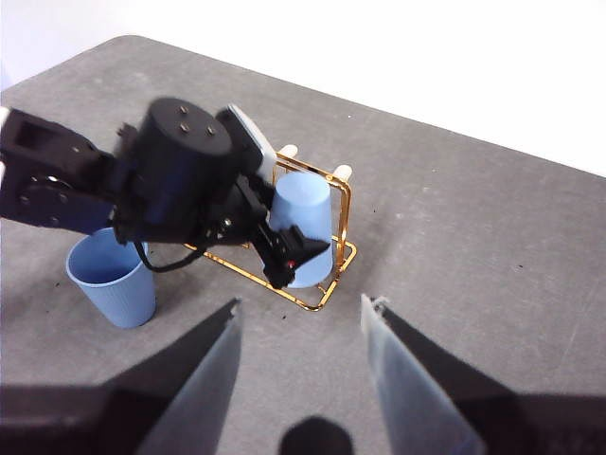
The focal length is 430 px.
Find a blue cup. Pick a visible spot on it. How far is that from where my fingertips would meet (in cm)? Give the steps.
Where the fingertips would meet: pixel (310, 308), depth ≈ 13.4 cm
Blue cup: pixel (108, 270), depth ≈ 51.4 cm
Forward = object depth − fingertip depth = 51.4 − 13.4 = 38.0 cm
Right of the fingertips ≈ -24.2 cm
Down from the fingertips ≈ 2.7 cm
Straight-line distance = √(forward² + right² + down²) = √(38.0² + (-24.2)² + 2.7²) = 45.1 cm
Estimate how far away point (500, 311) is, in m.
0.56
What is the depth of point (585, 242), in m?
0.64
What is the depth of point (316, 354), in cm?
50.6
